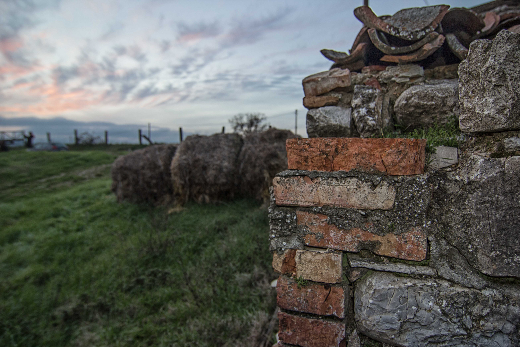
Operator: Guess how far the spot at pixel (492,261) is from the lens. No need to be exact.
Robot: Roughly 493 millimeters
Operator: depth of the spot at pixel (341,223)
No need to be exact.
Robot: Roughly 563 millimeters
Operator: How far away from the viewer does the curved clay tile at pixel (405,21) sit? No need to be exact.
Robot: Roughly 815 millimeters
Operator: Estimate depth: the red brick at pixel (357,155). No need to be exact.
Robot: Roughly 555 millimeters
